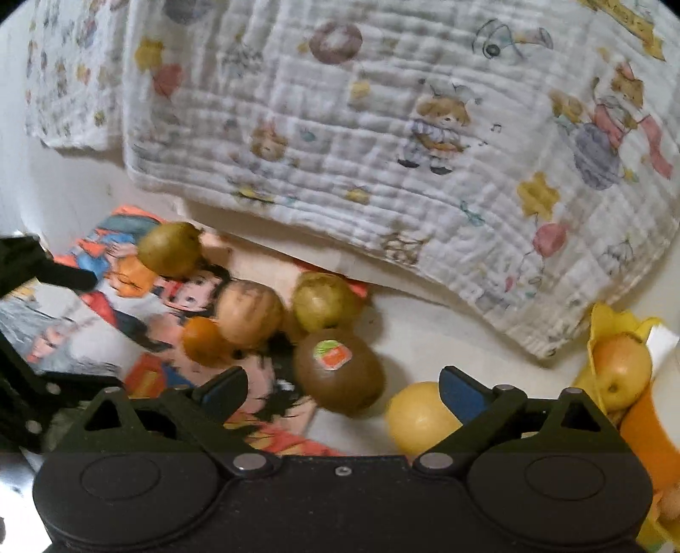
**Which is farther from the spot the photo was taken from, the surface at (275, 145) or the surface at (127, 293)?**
The surface at (127, 293) is the farther one.

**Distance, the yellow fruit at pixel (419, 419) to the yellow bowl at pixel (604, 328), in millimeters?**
Around 156 millimeters, point to point.

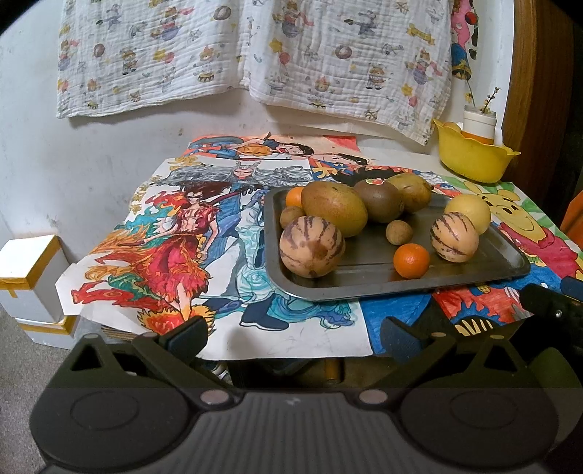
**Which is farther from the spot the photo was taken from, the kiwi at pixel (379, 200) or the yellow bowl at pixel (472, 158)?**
The yellow bowl is the farther one.

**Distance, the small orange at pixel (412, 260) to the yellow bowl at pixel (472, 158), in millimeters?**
Around 408 millimeters, point to point.

